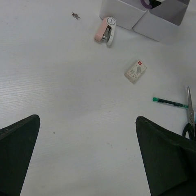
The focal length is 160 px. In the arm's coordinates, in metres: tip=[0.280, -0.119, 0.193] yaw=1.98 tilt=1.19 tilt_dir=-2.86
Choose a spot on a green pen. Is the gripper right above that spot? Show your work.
Green pen: pixel (170, 102)
Where the gripper would land: (61, 133)
Error right in the image: about 0.262 m
Error up in the image: about 0.082 m
Image right, in the arm's axes = (cos(yaw), sin(yaw)) = (cos(1.98), sin(1.98)) = (-0.398, 0.917)
Image up, in the arm's axes = (-sin(yaw), cos(yaw)) = (-0.917, -0.398)
Move = error right * image right + error up * image up = 0.262 * (-0.398, 0.917) + 0.082 * (-0.917, -0.398) = (-0.179, 0.208) m
New position = tip + move = (0.280, -0.119) + (-0.179, 0.208) = (0.101, 0.089) m
Length of the move = sqrt((-0.179)^2 + 0.208^2) = 0.274 m
Lined up (within 0.02 m)? 0.274 >= 0.02, so no
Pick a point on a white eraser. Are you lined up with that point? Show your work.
White eraser: pixel (135, 71)
Where the gripper would land: (61, 133)
Error right in the image: about 0.162 m
Error up in the image: about 0.148 m
Image right, in the arm's axes = (cos(yaw), sin(yaw)) = (cos(1.98), sin(1.98)) = (-0.398, 0.917)
Image up, in the arm's axes = (-sin(yaw), cos(yaw)) = (-0.917, -0.398)
Move = error right * image right + error up * image up = 0.162 * (-0.398, 0.917) + 0.148 * (-0.917, -0.398) = (-0.200, 0.090) m
New position = tip + move = (0.280, -0.119) + (-0.200, 0.090) = (0.080, -0.029) m
Length of the move = sqrt((-0.200)^2 + 0.090^2) = 0.219 m
Lined up (within 0.02 m)? 0.219 >= 0.02, so no
